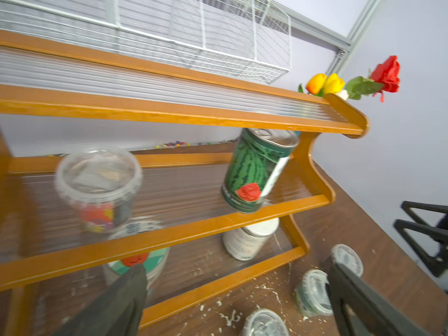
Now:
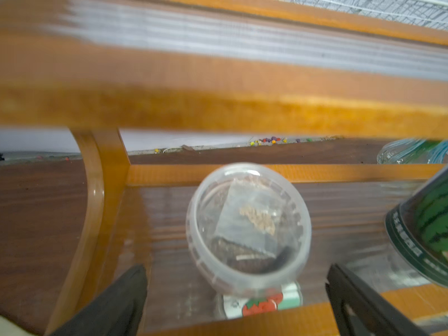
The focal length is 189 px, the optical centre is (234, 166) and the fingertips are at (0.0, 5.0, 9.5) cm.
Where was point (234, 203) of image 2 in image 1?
[93, 167]
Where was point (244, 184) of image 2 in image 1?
[103, 159]
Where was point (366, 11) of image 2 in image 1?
[194, 66]
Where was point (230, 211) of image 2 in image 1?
[88, 171]
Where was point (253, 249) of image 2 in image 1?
[101, 187]
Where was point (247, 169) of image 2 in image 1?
[106, 150]
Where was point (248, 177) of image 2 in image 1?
[106, 154]
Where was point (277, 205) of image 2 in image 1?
[124, 168]
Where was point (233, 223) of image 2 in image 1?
[89, 176]
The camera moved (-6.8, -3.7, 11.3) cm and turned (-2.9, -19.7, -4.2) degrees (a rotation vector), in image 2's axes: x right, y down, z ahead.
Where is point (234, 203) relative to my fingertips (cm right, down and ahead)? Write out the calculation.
In image 1: (93, 167)
Lens distortion: small
With the camera's turn undone = (93, 167) rotated by (2.9, 19.7, 4.2) degrees = (176, 151)
Parallax in x = 176 − 234 = -58 px
Pixels from centre = 176 − 234 = -58 px
Depth = (focal length × move right − pixels from centre × move ahead) / parallax = (189 × (-6.8) − (-58) × 11.3) / (-58) = (-1285.2 − (-655.4)) / (-58) = -629.8 / (-58) = 10.9 cm
Right of the camera = (x − centre x) × depth / focal length = (234 − 234) × 10.9 / 189 = 0.0 cm
Down from the camera = (y − centre y) × depth / focal length = (203 − 166) × 10.9 / 189 = 2.1 cm
Offset = (right, down, depth) − fingertips = (0.0, 2.1, 10.9) − (0.0, 5.0, 9.5) = (0.0, -2.9, 1.4) cm
Between the fingers? no
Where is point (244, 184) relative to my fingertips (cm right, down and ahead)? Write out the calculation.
In image 1: (103, 159)
Lens distortion: small
With the camera's turn undone = (103, 159) rotated by (2.9, 19.7, 4.2) degrees = (184, 145)
Parallax in x = 184 − 244 = -60 px
Pixels from centre = 184 − 234 = -50 px
Depth = (focal length × move right − pixels from centre × move ahead) / parallax = (189 × (-6.8) − (-50) × 11.3) / (-60) = (-1285.2 − (-565)) / (-60) = -720.2 / (-60) = 12.0 cm
Right of the camera = (x − centre x) × depth / focal length = (244 − 234) × 12.0 / 189 = 0.6 cm
Down from the camera = (y − centre y) × depth / focal length = (184 − 166) × 12.0 / 189 = 1.1 cm
Offset = (right, down, depth) − fingertips = (0.6, 1.1, 12.0) − (0.0, 5.0, 9.5) = (0.6, -3.9, 2.5) cm
Between the fingers? no
